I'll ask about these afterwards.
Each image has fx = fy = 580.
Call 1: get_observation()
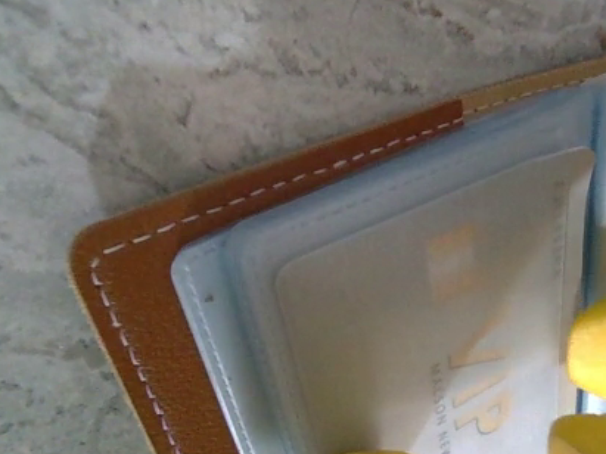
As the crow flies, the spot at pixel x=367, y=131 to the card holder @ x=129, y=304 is 3.8cm.
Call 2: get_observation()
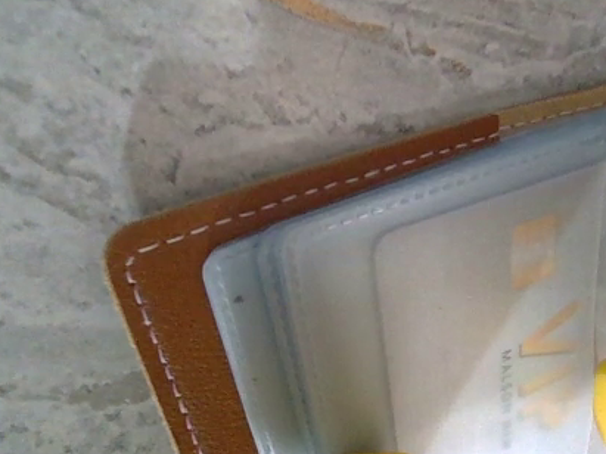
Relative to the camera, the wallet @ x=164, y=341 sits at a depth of 7.6cm.
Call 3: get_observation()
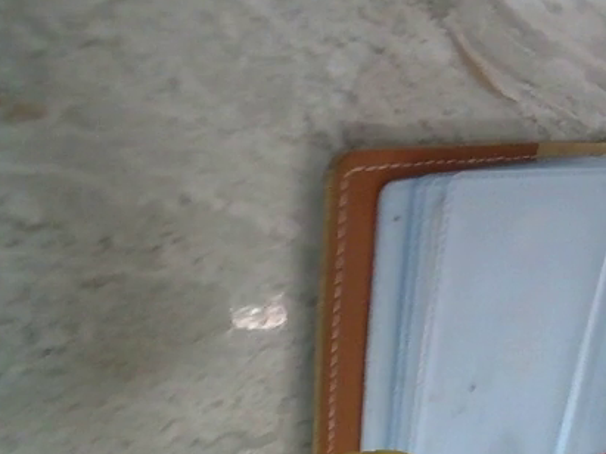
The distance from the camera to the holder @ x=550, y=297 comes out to 13.4cm.
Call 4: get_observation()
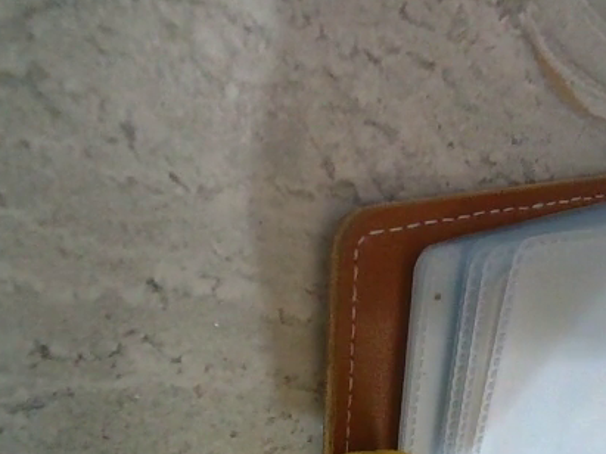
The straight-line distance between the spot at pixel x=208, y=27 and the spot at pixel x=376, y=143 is 2.6cm.
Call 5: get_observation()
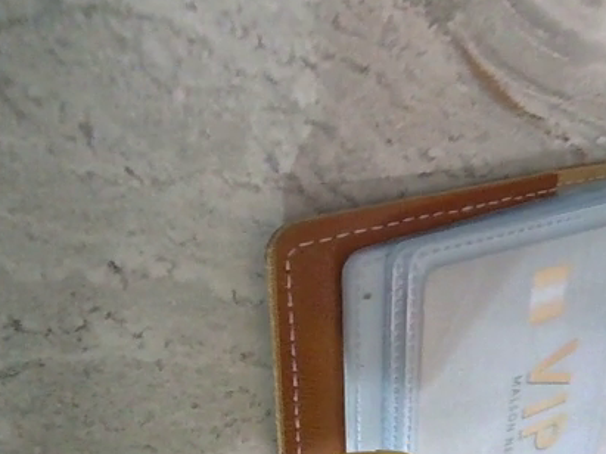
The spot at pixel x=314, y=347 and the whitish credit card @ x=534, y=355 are 4.6cm apart.
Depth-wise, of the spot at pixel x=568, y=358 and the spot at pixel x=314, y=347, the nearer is the spot at pixel x=314, y=347.
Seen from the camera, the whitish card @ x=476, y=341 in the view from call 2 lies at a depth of 8.8cm.
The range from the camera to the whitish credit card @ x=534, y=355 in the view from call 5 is 10.6cm.
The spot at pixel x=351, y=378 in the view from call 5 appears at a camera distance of 9.4cm.
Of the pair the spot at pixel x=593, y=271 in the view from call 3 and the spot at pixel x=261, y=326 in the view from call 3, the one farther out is the spot at pixel x=593, y=271 in the view from call 3.
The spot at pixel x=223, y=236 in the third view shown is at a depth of 10.4cm.
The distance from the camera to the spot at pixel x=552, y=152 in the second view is 8.2cm.
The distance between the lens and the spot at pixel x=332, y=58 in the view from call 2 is 7.5cm.
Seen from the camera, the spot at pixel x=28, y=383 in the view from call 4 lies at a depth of 6.8cm.
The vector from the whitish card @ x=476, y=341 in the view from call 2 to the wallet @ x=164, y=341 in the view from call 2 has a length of 4.7cm.
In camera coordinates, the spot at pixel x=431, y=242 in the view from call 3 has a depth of 11.2cm.
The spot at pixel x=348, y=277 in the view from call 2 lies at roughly 7.7cm from the camera.
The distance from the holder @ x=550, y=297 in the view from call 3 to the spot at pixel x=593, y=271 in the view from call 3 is 1.7cm.
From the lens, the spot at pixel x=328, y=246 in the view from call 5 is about 8.7cm away.
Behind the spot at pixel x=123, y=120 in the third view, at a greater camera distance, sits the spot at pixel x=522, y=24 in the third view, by 3.0cm.
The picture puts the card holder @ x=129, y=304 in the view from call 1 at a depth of 7.2cm.
